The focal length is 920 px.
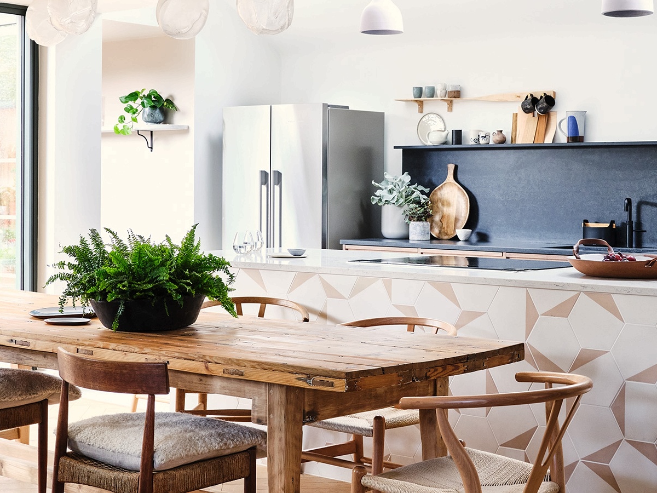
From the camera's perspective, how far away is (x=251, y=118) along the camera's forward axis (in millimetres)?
6407

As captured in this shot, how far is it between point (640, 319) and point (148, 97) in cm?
466

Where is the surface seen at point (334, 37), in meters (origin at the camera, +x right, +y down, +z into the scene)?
(0.04, -1.52, 6.66)

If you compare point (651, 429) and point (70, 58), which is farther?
point (70, 58)

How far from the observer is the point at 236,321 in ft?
10.1

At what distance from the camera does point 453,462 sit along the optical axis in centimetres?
230

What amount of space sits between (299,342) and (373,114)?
415 cm

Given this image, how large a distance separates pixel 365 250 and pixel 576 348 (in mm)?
3171

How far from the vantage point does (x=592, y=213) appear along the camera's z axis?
19.1 ft

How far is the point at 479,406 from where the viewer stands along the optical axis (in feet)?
6.69

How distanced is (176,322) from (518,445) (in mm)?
1245

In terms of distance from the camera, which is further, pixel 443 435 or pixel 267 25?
pixel 267 25

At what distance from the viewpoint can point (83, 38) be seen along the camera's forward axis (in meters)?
5.21

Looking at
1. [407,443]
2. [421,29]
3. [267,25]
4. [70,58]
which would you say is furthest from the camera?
[421,29]

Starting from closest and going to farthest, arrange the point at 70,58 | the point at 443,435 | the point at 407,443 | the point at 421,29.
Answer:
the point at 443,435
the point at 407,443
the point at 70,58
the point at 421,29

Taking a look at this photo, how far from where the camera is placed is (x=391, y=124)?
662 cm

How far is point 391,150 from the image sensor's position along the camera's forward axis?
6.65 m

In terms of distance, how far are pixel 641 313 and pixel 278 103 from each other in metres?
4.75

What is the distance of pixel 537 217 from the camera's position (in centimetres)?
608

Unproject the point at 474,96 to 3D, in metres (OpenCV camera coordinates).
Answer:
(1.00, -1.03, 6.21)

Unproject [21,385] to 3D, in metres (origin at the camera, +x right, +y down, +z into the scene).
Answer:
(-1.00, 0.45, 3.02)

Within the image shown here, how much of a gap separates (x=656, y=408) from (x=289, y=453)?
1.26m
